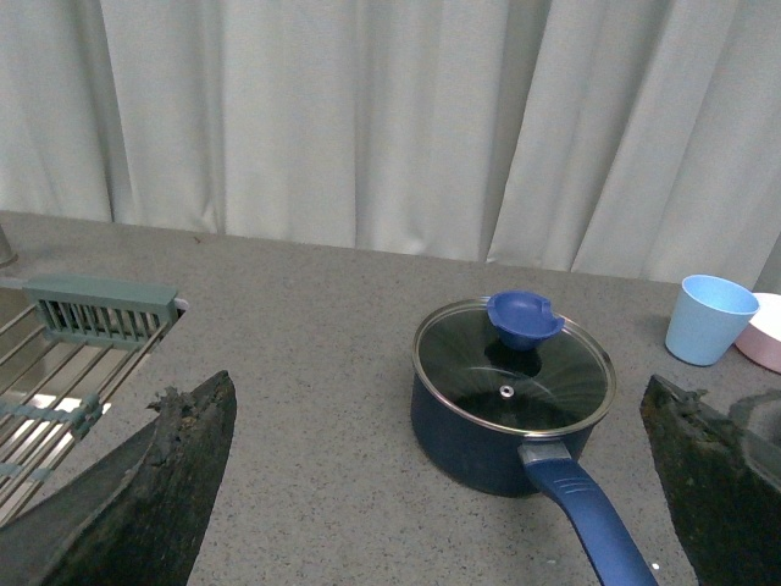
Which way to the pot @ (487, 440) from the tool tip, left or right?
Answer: right
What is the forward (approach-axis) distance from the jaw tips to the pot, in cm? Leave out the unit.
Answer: 17.5
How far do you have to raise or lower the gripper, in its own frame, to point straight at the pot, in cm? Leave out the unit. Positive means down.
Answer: 19.6
